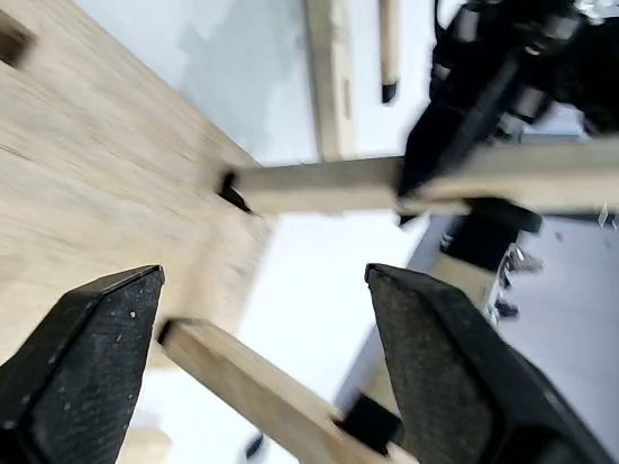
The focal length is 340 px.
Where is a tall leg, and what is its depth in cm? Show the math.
Pixel: (271, 394)
Opposite edges: (276, 441), (310, 390)
Size in pixels = √((310 - 276)² + (441 - 390)²) = 61 px
Actual size ≈ 3.0 cm
Distance = focal length · actual size / size in pixels = 340 · 3.0 / 61 = 16.7 cm
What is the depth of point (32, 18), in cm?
11.4
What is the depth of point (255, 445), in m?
0.339
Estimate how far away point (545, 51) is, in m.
0.144
